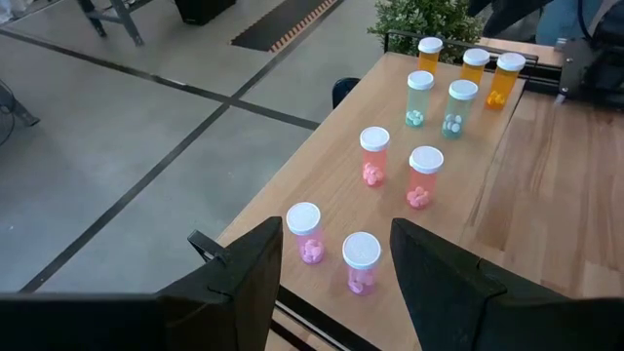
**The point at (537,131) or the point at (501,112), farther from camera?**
the point at (537,131)

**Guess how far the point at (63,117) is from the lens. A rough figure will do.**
around 232 centimetres

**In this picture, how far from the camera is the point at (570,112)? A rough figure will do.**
around 57 centimetres

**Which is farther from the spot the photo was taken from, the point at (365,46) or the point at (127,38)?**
the point at (127,38)

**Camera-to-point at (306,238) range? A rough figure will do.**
around 25 centimetres

